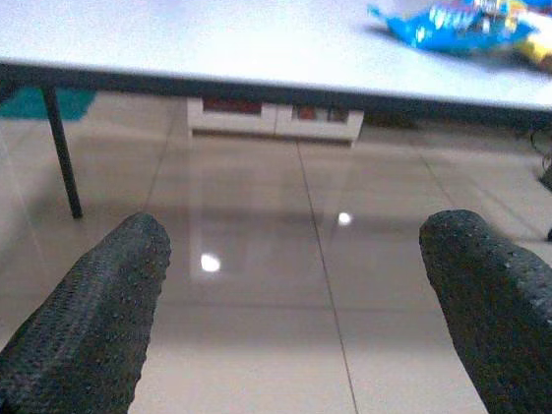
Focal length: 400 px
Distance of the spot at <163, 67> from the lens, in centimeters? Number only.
35.4
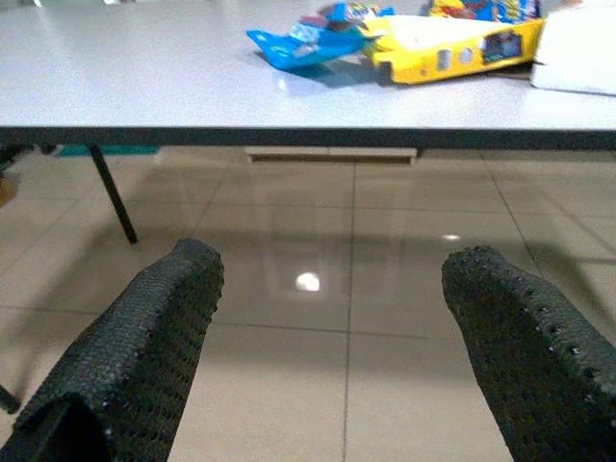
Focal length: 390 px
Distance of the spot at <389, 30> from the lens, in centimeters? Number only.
38.4
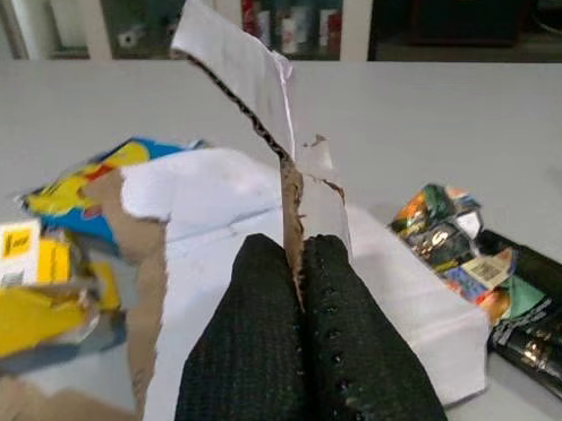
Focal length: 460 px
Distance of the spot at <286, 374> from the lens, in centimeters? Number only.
6.1
